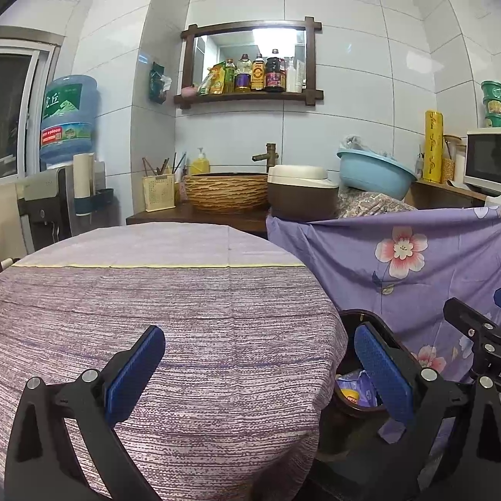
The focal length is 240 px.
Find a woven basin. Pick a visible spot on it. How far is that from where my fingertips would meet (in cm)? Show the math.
Where the fingertips would meet: pixel (259, 320), depth ≈ 13.1 cm
Woven basin: pixel (236, 192), depth ≈ 80.2 cm
Forward = object depth - fingertip depth = 80.2 - 13.1 = 67.1 cm
Right of the fingertips ≈ -8.2 cm
Down from the fingertips ≈ -26.6 cm
Total distance = √(forward² + right² + down²) = √(67.1² + (-8.2)² + (-26.6)²) = 72.6 cm
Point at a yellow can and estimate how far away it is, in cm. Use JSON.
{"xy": [433, 152], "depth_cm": 79.5}
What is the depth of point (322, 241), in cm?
72.6
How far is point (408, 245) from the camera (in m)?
0.592
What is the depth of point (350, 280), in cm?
69.9
